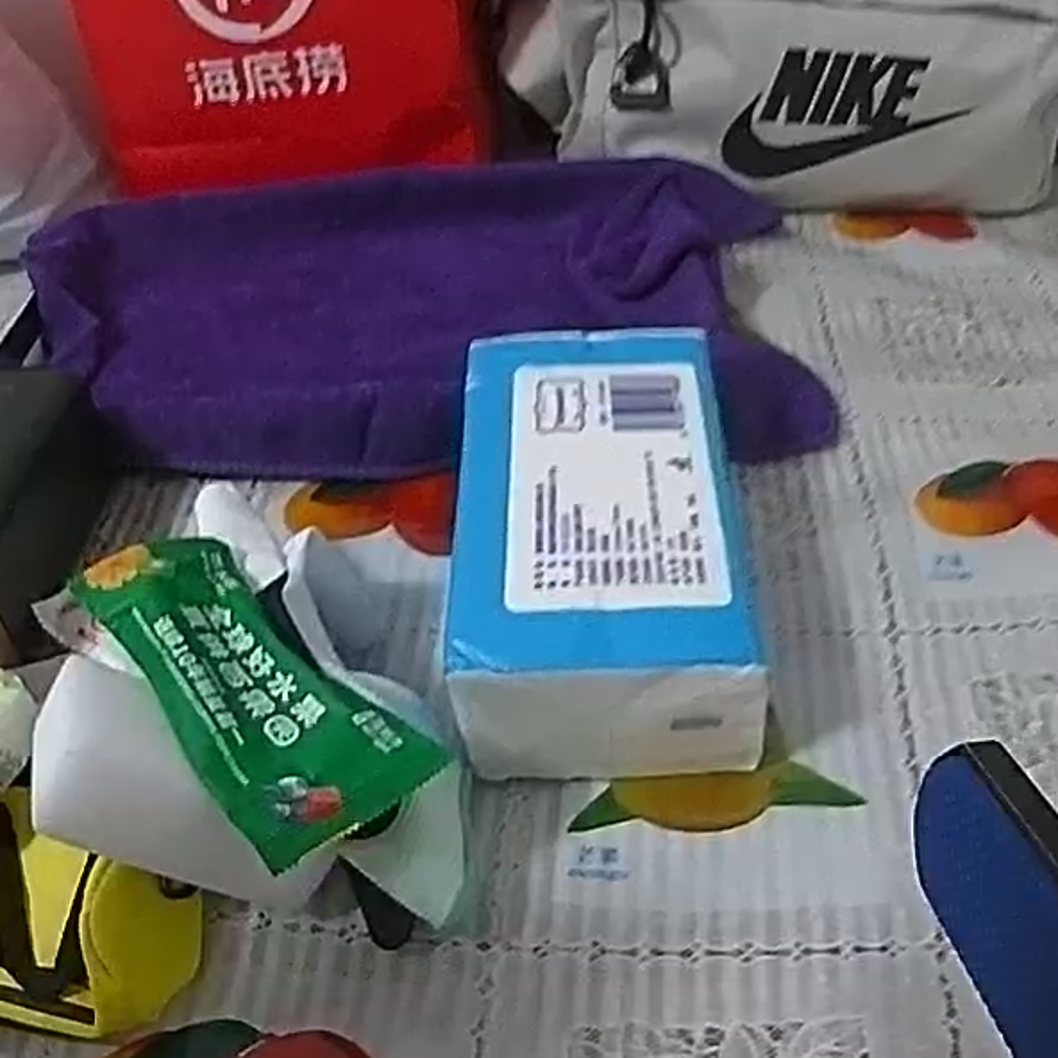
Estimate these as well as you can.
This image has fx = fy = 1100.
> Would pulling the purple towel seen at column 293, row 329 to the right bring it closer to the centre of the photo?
yes
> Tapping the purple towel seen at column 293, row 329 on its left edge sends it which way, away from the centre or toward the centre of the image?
toward the centre
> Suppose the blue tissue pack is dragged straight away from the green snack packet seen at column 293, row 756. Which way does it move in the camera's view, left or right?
right
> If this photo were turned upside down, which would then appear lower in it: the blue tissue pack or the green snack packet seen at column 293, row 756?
the blue tissue pack
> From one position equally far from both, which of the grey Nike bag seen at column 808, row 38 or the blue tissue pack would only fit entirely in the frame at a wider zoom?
the grey Nike bag
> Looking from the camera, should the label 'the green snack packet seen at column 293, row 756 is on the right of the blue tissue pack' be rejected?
yes
